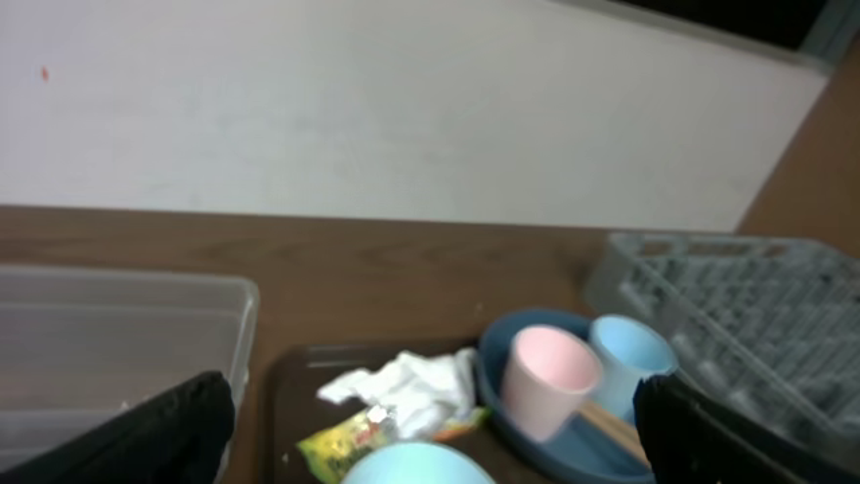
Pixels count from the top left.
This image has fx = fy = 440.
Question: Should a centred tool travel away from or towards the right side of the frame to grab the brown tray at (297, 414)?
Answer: away from

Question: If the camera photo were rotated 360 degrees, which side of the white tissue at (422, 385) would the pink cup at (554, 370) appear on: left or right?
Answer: right

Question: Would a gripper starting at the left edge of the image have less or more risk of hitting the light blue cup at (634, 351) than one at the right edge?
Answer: less

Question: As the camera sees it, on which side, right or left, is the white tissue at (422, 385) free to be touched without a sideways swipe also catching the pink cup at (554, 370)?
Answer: left

